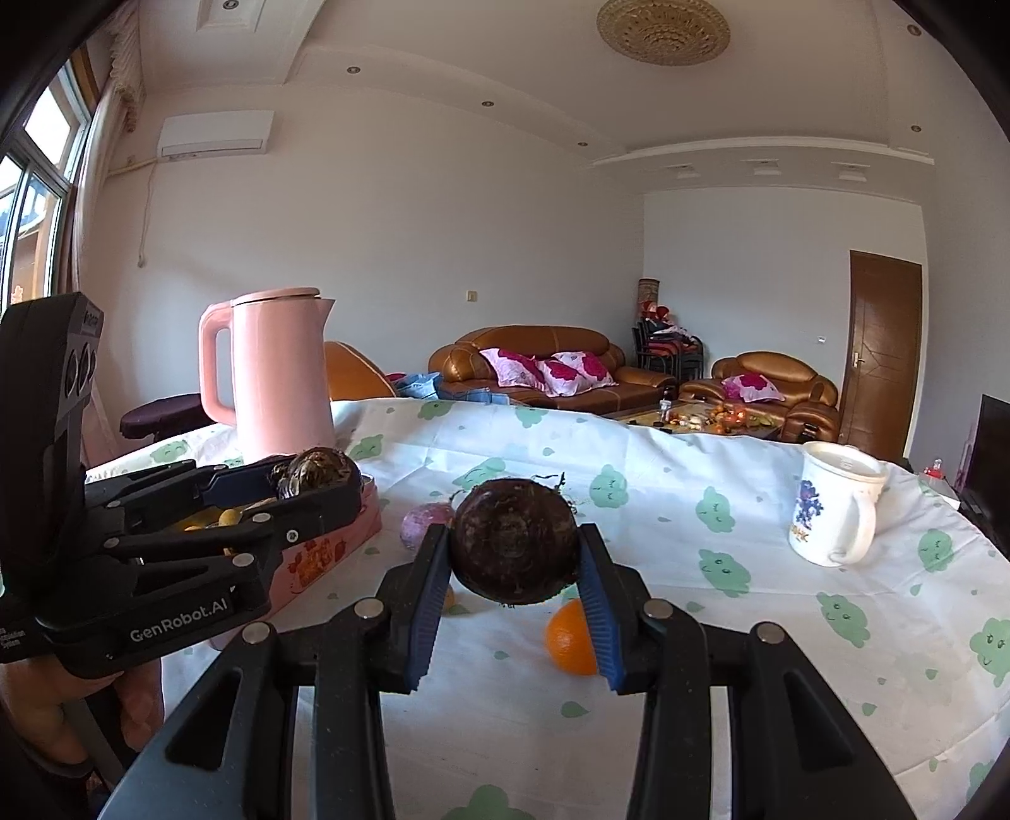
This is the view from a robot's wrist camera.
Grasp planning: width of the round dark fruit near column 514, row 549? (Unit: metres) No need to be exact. 0.04 m.
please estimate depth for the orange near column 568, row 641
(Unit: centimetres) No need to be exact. 18 cm.
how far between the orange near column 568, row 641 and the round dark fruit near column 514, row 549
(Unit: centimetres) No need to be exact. 11 cm.
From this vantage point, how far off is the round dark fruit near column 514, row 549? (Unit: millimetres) 107 mm.
